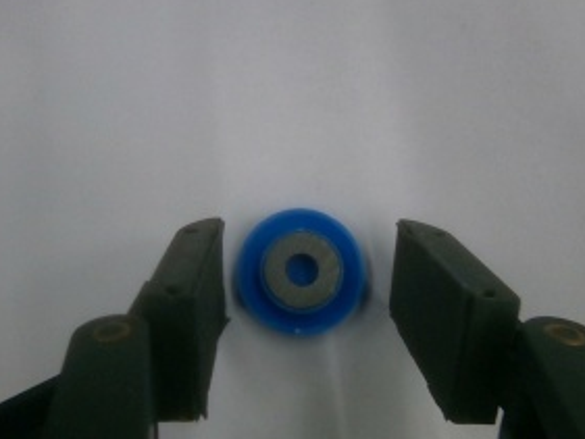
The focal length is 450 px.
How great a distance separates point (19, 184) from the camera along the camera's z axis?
10.9 cm

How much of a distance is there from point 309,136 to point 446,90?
0.037m

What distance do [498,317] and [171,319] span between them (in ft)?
0.156

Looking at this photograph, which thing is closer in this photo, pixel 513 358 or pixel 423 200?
pixel 513 358

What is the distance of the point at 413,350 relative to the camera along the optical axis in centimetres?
8.2

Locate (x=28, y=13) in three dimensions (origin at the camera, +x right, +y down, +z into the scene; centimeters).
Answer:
(-7.1, -5.5, 11.6)

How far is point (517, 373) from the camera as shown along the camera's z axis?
6.5 cm

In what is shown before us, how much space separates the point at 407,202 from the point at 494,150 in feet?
0.086

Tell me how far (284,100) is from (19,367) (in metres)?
0.091

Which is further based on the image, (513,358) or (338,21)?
(338,21)

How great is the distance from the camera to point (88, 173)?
0.110 metres

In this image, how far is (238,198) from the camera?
4.35 inches

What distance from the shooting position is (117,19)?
11.7 cm

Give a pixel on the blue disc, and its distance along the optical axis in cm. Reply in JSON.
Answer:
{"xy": [300, 273], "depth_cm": 10.6}

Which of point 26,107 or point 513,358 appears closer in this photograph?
point 513,358

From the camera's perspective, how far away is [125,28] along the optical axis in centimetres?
11.7

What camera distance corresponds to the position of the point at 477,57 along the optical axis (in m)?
0.120

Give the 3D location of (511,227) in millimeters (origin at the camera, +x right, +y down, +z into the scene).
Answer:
(53, 2, 112)
